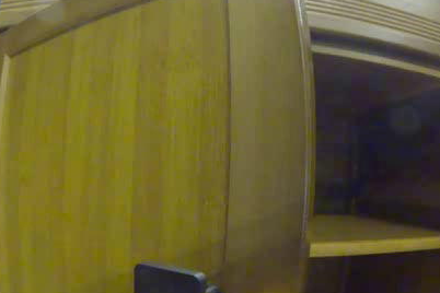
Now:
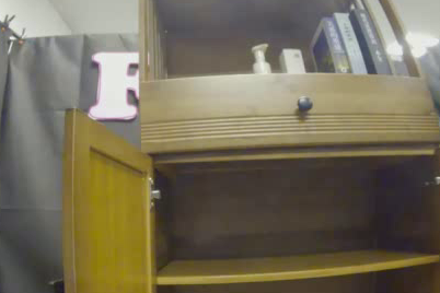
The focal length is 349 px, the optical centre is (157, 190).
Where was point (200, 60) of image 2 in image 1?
out of view
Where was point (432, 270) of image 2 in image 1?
out of view
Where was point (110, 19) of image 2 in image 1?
out of view
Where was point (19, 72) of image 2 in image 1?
out of view
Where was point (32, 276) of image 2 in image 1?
out of view
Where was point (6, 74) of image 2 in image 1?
out of view
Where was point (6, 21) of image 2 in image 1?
out of view
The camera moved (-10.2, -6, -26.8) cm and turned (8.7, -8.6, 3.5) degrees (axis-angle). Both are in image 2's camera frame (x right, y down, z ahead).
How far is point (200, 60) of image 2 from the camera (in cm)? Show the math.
Match in image 1: out of view, so can't triangulate
Depth by eye ≈ 105.9 cm
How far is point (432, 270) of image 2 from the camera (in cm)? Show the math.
Match in image 1: out of view, so can't triangulate
Depth by eye ≈ 54.1 cm
